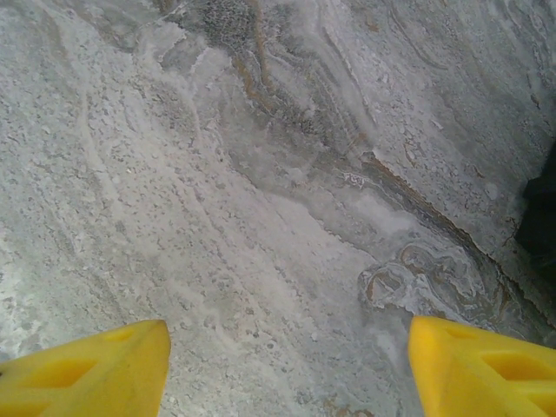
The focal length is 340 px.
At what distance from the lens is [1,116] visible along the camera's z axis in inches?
4.88

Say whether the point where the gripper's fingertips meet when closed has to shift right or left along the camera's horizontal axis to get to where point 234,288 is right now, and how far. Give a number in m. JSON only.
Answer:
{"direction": "left", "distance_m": 0.022}

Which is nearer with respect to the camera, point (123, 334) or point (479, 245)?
point (123, 334)

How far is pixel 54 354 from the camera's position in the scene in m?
0.071

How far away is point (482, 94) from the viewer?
0.214 m

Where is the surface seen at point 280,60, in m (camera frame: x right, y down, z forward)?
(-0.001, -0.073, 0.167)

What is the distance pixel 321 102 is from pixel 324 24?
0.145 ft

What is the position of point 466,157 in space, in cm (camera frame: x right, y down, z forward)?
(11.0, -3.1, 20.2)

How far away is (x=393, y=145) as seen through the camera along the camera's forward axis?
0.184 metres

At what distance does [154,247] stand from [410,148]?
0.142 meters

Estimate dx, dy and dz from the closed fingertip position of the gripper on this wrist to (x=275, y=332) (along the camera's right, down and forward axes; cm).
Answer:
(-0.4, 1.9, 5.5)

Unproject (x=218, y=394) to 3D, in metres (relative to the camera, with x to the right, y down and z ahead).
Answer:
(-0.026, 0.075, 0.137)

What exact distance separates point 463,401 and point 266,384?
0.314 feet

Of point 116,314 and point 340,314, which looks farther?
point 340,314

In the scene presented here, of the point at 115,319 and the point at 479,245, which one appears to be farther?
the point at 479,245

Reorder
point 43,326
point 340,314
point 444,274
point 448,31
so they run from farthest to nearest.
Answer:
point 448,31 > point 444,274 > point 340,314 > point 43,326

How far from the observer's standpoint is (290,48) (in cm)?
17.1

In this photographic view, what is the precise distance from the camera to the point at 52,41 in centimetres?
13.3

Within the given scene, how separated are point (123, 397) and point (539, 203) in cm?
23.8

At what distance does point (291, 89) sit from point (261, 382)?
135 mm

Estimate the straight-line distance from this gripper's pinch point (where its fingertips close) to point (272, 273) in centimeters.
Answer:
5.9

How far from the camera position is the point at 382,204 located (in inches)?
6.95

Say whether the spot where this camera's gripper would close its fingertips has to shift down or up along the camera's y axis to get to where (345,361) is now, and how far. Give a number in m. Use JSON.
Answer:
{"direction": "down", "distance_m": 0.036}

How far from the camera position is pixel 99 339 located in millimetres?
77

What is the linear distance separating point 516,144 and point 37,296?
0.269 metres

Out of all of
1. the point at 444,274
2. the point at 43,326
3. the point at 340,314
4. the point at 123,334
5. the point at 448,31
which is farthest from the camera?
the point at 448,31

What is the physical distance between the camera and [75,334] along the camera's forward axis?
123mm
